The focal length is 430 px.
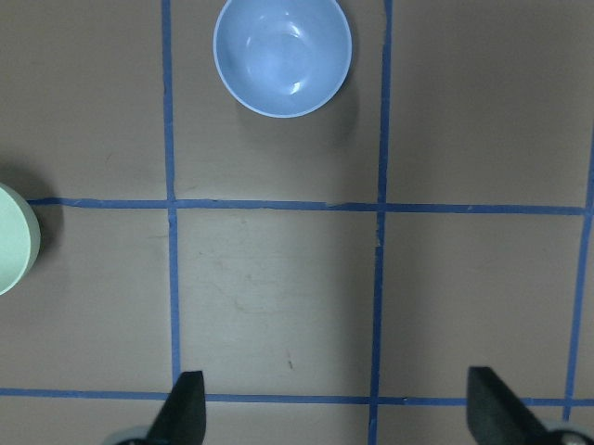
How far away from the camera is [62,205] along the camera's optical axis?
50.0 centimetres

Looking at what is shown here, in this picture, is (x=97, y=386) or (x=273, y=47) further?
(x=97, y=386)

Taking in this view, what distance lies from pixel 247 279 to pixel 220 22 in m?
0.279

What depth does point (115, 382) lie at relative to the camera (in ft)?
1.739

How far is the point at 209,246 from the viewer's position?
1.663ft

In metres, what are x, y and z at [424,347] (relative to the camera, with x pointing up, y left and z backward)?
(-0.150, -0.152, -0.524)

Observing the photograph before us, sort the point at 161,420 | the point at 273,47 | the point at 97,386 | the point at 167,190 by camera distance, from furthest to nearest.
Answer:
the point at 97,386
the point at 167,190
the point at 273,47
the point at 161,420

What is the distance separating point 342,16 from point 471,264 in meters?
0.313

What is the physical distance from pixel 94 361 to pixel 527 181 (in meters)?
0.559

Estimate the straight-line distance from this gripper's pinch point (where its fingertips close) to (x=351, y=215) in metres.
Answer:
0.352

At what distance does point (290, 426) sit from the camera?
0.537 meters

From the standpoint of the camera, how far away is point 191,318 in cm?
51.9

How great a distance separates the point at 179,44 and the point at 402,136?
26.9cm

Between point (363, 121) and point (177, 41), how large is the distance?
8.84 inches

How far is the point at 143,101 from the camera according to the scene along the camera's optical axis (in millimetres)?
484

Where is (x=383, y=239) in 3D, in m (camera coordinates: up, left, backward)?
(-0.018, -0.099, -0.506)

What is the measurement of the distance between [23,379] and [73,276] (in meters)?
0.149

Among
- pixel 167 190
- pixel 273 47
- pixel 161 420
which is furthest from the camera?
pixel 167 190

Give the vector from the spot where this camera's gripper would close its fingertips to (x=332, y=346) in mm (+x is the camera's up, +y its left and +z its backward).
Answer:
(-91, -28, -364)

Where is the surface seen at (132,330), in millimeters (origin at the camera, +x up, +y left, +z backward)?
(-129, 202, -521)

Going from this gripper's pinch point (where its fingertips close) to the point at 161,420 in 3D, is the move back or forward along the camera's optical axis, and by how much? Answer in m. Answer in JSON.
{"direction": "back", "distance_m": 0.046}

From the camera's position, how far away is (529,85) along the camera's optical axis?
1.582 feet

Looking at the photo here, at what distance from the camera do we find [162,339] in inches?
20.57

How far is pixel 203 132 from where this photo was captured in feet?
1.604

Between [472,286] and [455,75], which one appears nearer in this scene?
[455,75]

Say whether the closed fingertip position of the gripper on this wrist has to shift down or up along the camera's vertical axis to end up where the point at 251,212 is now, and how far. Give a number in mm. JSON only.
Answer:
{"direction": "up", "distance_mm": 71}
